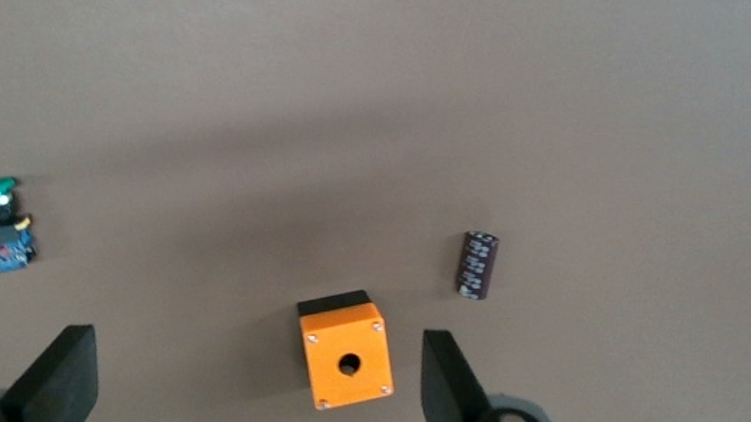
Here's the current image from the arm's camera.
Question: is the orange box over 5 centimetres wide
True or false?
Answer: True

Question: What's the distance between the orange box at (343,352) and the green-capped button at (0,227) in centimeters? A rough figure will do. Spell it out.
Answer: Thirty-two centimetres

